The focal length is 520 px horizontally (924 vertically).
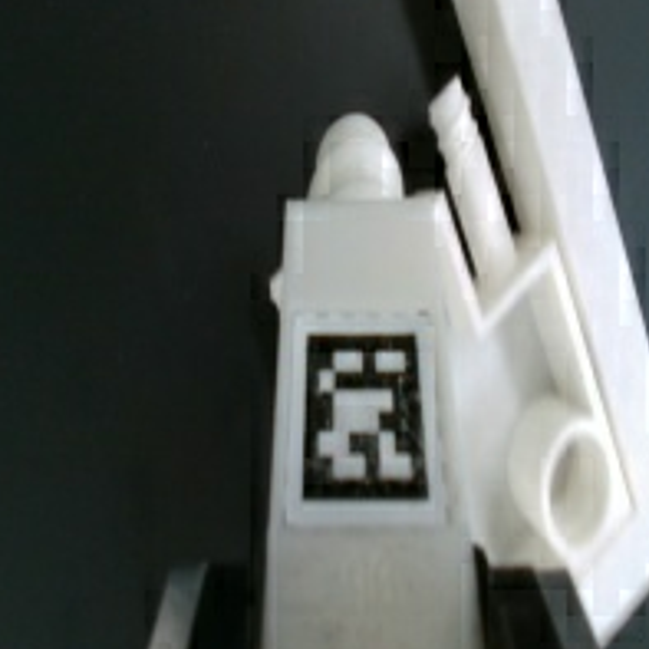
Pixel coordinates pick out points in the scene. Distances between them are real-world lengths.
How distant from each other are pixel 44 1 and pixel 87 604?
12.6 cm

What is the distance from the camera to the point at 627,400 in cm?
19.7

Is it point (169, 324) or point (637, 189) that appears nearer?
point (169, 324)

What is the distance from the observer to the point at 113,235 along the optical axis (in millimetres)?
195

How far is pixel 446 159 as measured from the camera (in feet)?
0.646

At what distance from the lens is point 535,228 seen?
0.664 feet

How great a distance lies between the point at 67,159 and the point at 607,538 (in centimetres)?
22.1

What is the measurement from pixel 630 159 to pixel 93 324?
222 mm

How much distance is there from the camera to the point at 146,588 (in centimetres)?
20.6

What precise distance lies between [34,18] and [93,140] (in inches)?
1.19

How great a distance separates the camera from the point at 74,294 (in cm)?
19.5

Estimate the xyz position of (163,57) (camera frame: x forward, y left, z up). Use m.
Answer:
(0.193, 0.059, 0.055)

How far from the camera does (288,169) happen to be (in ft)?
0.662

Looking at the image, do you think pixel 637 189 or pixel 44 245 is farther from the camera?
pixel 637 189

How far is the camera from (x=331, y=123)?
203 millimetres

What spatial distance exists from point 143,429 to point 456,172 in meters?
0.131

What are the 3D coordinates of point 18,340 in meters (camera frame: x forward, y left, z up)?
(0.193, 0.112, -0.003)

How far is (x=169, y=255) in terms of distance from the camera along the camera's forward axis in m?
0.198

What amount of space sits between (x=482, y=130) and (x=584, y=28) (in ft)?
0.165

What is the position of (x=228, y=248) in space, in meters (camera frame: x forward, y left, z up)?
(0.201, 0.037, 0.016)
